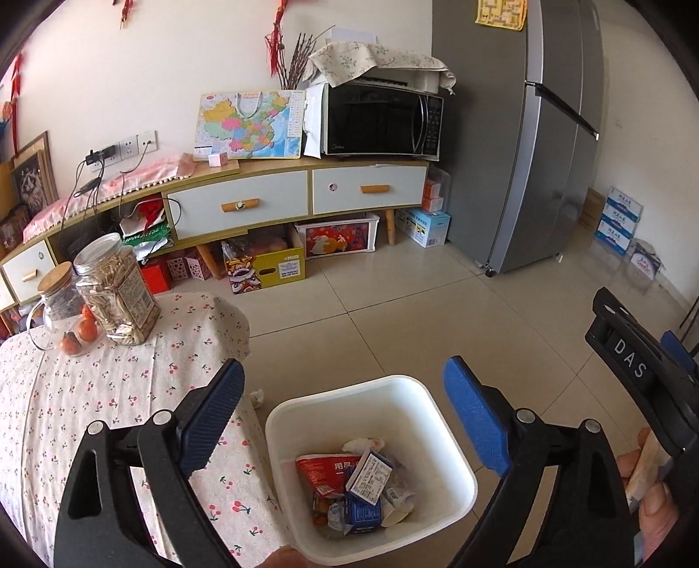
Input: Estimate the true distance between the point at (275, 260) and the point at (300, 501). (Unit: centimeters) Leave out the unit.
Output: 73.1
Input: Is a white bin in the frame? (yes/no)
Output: yes
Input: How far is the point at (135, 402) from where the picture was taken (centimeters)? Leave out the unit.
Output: 24.1
